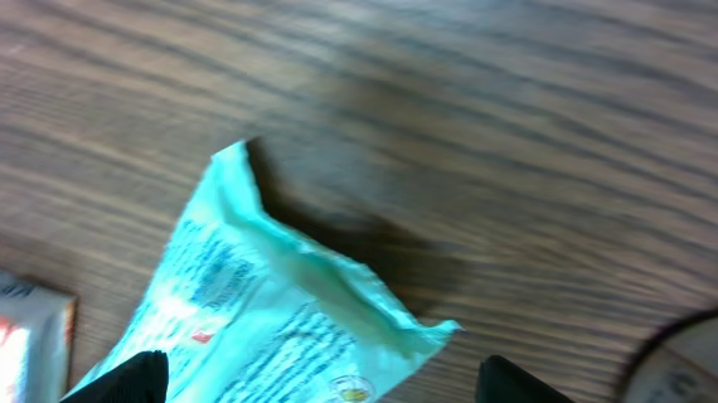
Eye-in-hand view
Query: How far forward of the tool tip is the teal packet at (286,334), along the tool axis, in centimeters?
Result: roughly 1.5 centimeters
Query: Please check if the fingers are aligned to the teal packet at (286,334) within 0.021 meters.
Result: yes
